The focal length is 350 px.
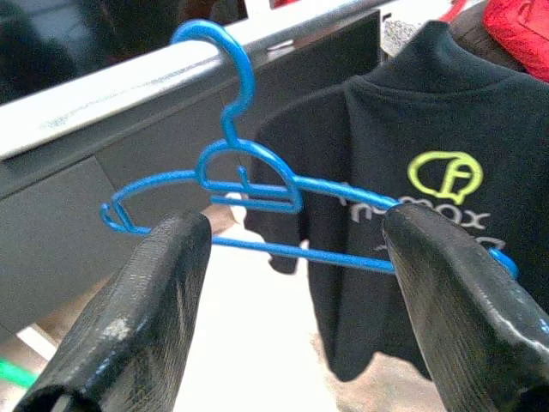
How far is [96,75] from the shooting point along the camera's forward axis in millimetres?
188

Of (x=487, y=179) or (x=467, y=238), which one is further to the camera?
(x=487, y=179)

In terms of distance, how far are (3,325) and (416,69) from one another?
1.04 metres

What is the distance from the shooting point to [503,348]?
2.23 inches

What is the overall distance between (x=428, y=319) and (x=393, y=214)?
0.03 meters

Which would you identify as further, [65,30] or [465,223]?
[65,30]

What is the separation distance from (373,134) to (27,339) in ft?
3.35

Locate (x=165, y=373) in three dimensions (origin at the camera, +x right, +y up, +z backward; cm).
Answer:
(-2.2, -3.2, -6.6)

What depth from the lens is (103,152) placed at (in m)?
0.85

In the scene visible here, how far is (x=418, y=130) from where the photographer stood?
297 millimetres

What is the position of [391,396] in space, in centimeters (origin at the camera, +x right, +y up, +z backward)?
(25.6, -43.4, -79.2)

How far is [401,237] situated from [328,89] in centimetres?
24.7

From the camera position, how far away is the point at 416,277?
3.30 inches

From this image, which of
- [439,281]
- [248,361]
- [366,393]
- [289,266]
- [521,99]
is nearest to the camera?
[439,281]

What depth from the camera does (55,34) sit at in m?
0.92

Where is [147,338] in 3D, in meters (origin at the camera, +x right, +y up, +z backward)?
(-0.022, -0.022, -0.058)

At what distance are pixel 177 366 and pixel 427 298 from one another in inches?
2.22

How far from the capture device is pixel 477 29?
0.90 meters

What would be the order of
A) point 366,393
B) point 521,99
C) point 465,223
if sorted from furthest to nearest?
point 366,393 → point 465,223 → point 521,99

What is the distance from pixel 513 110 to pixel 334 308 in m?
0.36

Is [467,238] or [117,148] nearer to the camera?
[467,238]

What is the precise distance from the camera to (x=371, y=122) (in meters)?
0.30

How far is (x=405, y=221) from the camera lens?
92 mm
